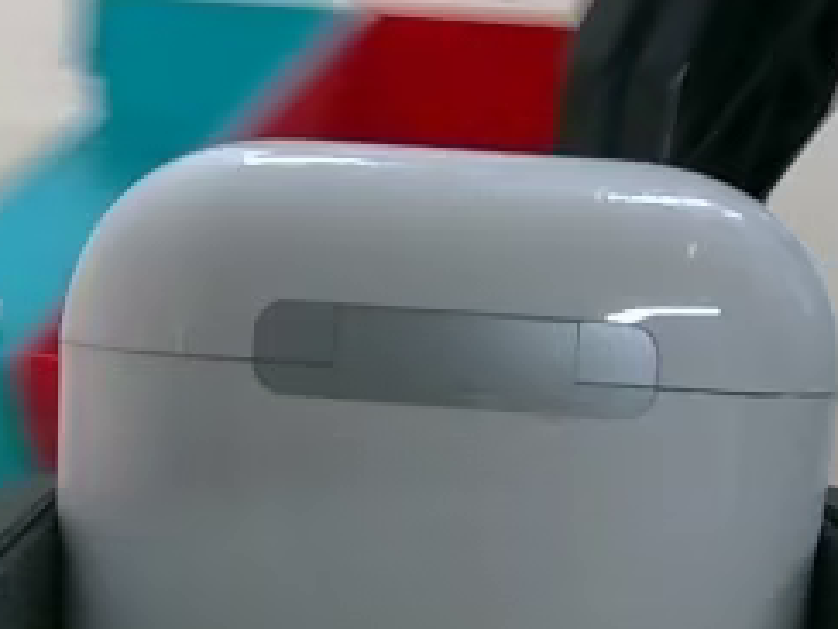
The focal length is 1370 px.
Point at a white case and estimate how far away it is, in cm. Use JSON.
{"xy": [444, 441], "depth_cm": 8.7}
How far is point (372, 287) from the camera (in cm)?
8.6
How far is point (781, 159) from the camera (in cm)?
19.2
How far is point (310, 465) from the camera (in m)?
0.087
